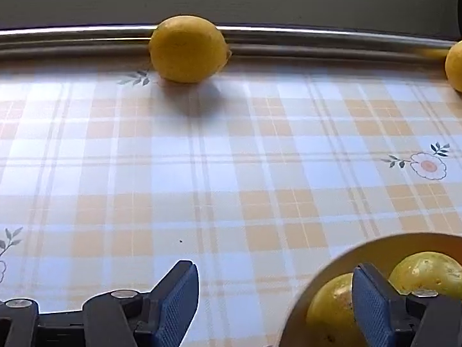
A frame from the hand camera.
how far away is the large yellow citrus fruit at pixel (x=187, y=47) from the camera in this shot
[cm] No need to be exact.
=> Approximately 36 centimeters.
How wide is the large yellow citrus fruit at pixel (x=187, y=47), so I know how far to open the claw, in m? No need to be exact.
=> Approximately 0.06 meters.
